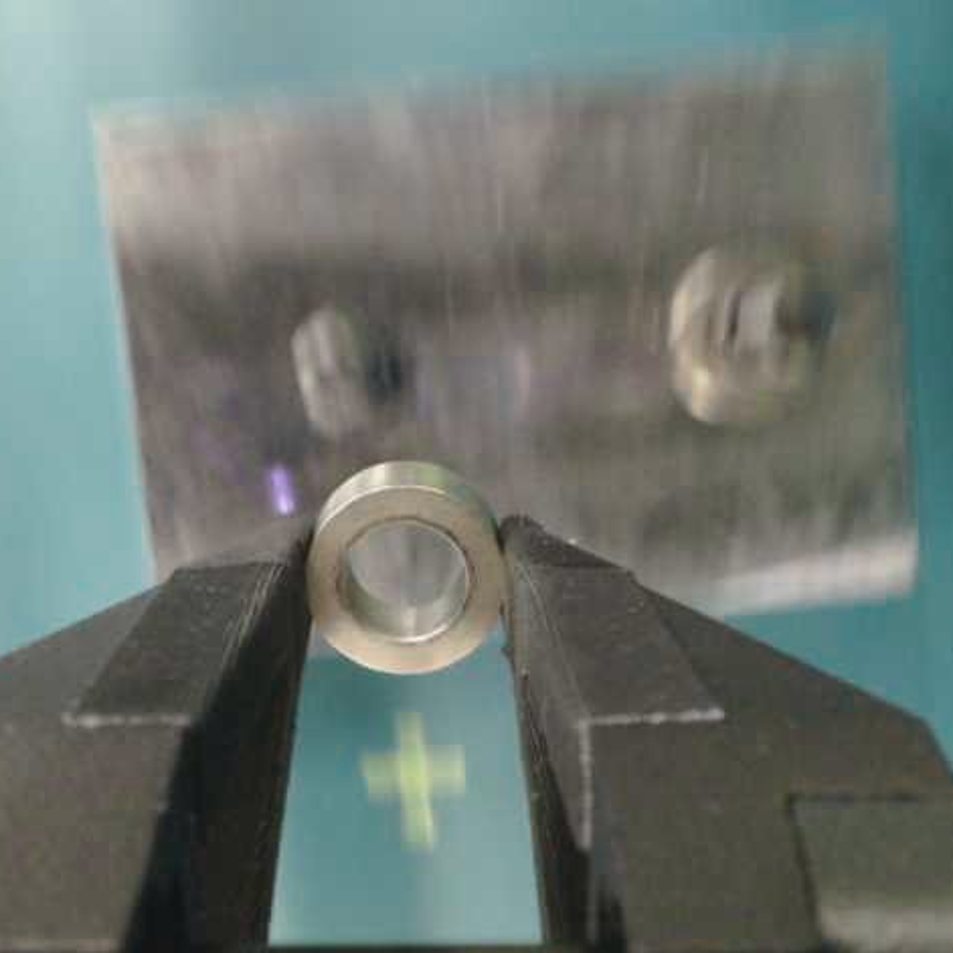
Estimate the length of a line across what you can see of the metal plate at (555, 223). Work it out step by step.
True size ~ 14.8 cm
Edge pixels: (135, 388), (901, 321)
Apparent size = sqrt((901 - 135)**2 + (388 - 321)**2) = 769 px
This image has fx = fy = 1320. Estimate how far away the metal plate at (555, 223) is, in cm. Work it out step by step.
Depth = focal length * true size / apparent size = 1320 * 14.8 / 769 = 25.4 cm
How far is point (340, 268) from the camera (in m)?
0.251
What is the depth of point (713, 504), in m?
0.256
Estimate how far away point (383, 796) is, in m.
0.288
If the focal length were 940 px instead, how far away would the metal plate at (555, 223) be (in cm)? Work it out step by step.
Depth = focal length * true size / apparent size = 940 * 14.8 / 769 = 18.1 cm
